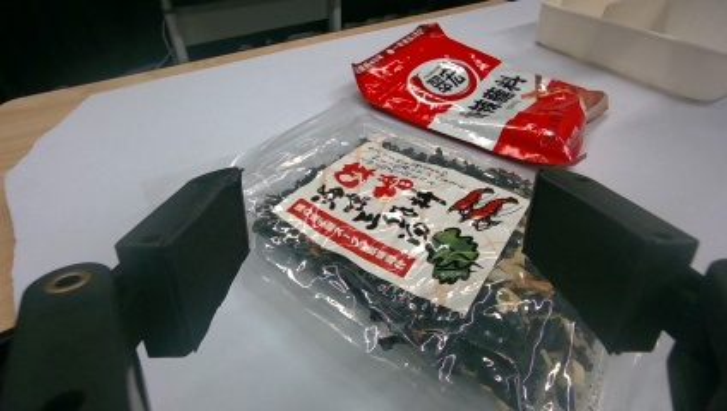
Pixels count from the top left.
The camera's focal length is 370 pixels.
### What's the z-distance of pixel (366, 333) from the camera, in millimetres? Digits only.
167

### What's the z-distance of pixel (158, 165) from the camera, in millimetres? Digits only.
276

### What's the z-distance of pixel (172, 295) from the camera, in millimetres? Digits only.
68

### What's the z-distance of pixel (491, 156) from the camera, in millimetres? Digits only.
294

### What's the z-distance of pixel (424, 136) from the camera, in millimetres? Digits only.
308

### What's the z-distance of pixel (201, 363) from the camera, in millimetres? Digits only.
165

